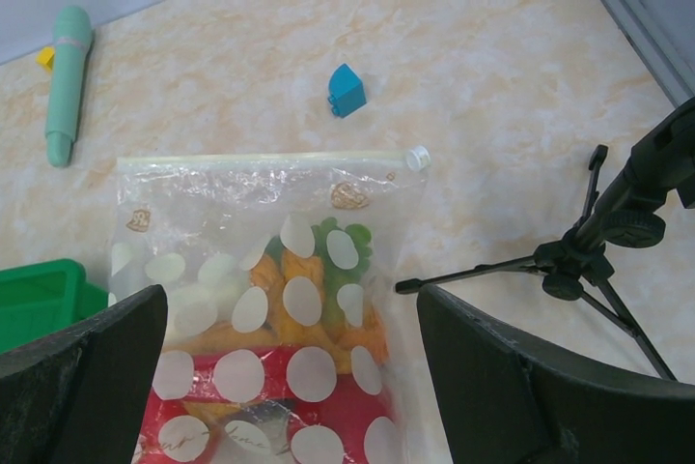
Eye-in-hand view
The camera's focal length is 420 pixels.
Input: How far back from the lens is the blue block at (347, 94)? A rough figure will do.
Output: 39 centimeters
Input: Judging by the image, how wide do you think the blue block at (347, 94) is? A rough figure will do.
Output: 3 centimeters
